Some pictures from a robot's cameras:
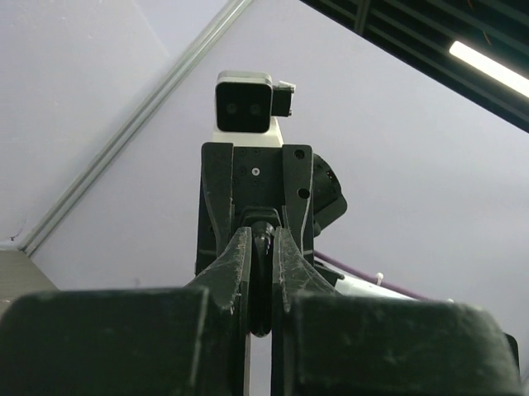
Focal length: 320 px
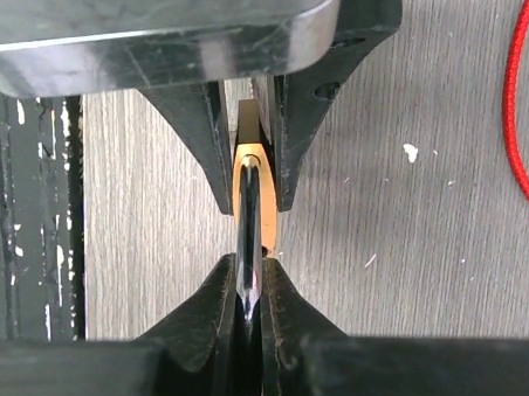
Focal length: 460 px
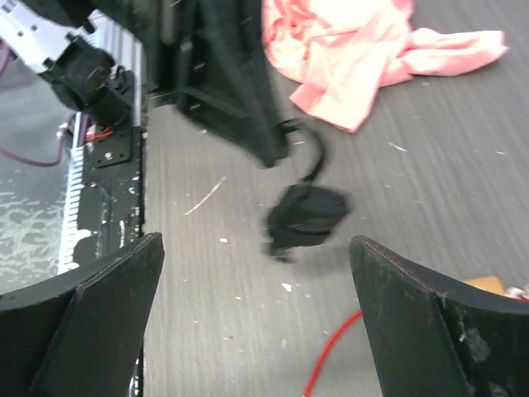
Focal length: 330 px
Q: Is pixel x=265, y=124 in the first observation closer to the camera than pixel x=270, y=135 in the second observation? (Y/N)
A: N
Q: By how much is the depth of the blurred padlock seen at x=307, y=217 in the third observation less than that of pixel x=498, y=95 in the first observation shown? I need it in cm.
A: 267.0 cm
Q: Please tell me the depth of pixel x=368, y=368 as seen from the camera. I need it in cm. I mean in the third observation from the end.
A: 3.0 cm
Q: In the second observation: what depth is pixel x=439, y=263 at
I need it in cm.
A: 26.0 cm
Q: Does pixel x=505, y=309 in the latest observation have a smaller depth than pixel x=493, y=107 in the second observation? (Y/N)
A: Y
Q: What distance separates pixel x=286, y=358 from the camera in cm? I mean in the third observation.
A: 37.0 cm
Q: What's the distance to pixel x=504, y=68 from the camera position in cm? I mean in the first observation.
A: 274.7 cm
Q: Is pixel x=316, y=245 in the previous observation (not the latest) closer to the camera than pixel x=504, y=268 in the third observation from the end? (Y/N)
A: Y
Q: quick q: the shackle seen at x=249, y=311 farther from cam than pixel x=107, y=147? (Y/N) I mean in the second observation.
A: N
